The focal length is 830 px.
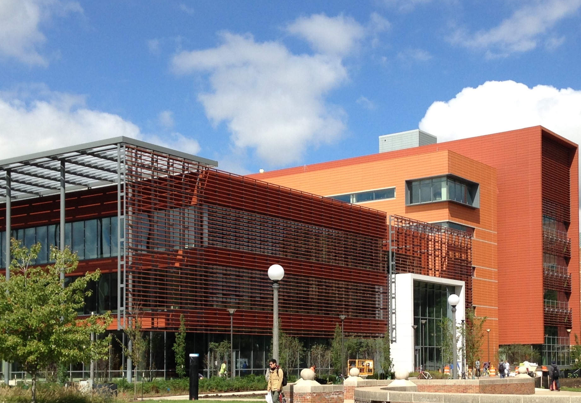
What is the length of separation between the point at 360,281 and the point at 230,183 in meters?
16.1

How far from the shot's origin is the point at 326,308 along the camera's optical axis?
184 feet

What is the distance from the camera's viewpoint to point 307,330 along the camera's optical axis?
53560mm

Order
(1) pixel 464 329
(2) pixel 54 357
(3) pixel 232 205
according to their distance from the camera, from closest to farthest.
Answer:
1. (2) pixel 54 357
2. (3) pixel 232 205
3. (1) pixel 464 329

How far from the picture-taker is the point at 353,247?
60.1 m

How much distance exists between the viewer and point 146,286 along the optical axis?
43.3 m

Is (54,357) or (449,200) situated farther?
(449,200)

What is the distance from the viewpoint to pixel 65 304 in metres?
24.0

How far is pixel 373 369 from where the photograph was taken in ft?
188

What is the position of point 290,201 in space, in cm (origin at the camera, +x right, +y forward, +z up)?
(-4, 5407, -4)

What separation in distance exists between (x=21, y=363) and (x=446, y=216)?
172 ft

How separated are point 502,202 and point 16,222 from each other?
4571cm

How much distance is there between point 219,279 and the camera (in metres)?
47.4

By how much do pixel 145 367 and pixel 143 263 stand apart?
18.4 ft

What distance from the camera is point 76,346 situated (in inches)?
939

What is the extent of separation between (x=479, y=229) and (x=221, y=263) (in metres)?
35.6

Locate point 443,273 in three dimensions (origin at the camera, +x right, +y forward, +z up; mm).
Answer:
(12734, 69748, -5986)

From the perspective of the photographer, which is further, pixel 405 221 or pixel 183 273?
pixel 405 221

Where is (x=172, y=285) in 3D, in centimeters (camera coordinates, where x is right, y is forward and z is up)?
(-635, 4434, -452)

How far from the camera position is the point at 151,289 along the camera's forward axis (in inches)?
1704

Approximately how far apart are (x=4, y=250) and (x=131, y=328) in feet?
54.9

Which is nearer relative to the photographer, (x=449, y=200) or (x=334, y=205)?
(x=334, y=205)

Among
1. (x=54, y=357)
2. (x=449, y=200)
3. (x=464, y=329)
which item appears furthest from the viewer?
(x=449, y=200)
